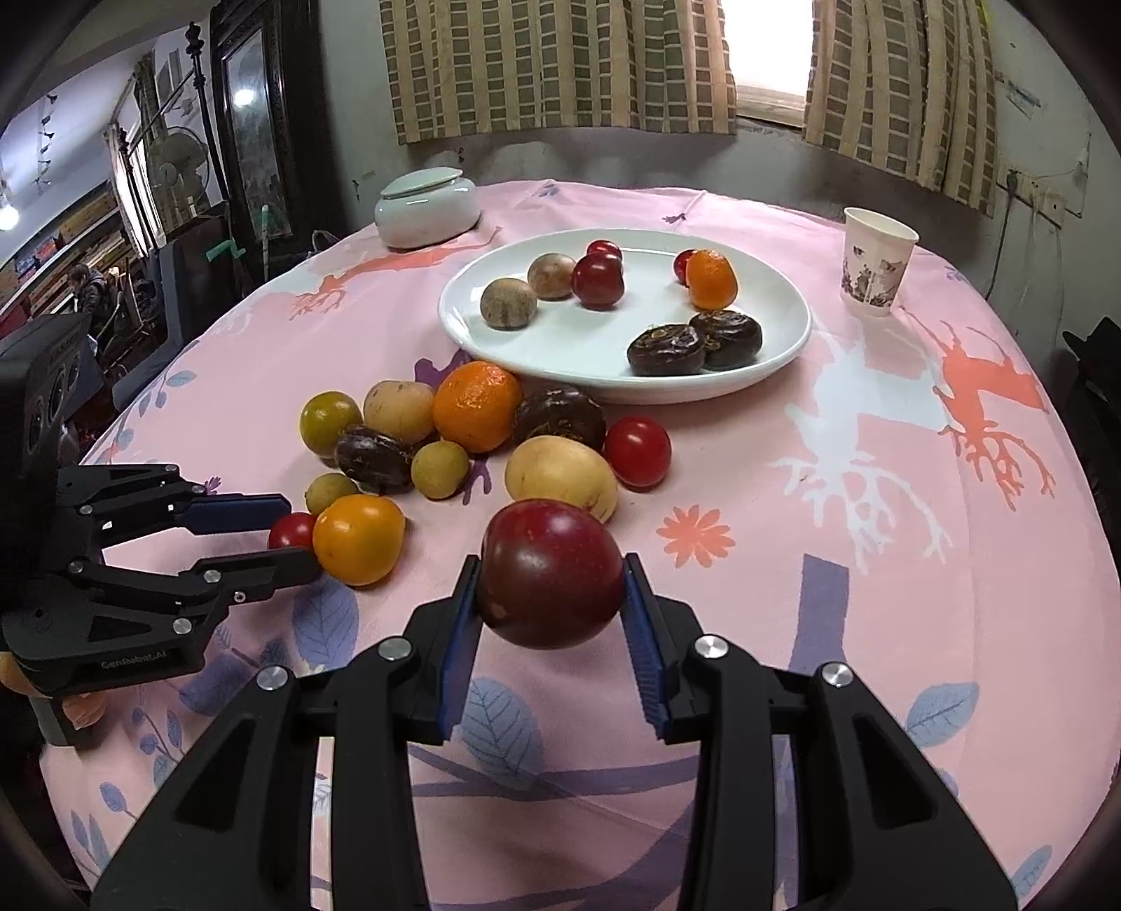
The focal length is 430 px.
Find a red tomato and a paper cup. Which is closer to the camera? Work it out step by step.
Red tomato: pixel (636, 447), depth: about 18.6 cm
Paper cup: pixel (877, 242), depth: about 24.1 cm
Depths: 18.6 < 24.1
Answer: red tomato
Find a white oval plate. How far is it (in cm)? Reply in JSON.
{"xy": [578, 346], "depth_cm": 27.2}
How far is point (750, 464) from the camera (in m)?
0.20
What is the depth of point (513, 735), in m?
0.13
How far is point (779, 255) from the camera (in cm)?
36.6
